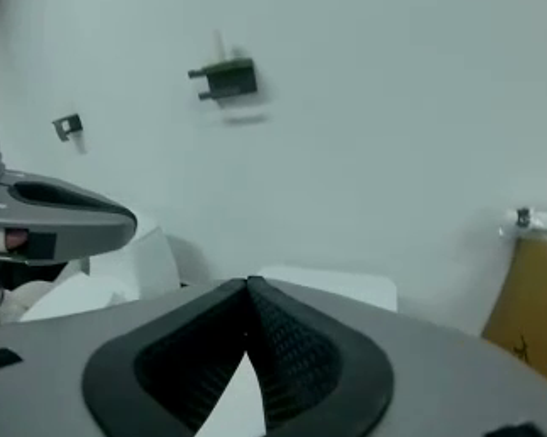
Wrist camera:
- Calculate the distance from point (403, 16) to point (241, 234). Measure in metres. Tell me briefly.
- Looks like 0.863 m.
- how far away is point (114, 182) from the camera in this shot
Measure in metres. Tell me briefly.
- Roughly 1.217 m.
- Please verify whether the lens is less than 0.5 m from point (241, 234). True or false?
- False.
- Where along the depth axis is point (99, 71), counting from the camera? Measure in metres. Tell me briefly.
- About 0.860 m from the camera.
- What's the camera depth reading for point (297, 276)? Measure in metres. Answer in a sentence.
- I'd estimate 0.772 m.
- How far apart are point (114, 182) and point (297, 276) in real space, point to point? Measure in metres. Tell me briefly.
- About 1.073 m apart.
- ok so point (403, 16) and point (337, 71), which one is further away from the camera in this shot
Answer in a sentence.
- Point (337, 71) is more distant.
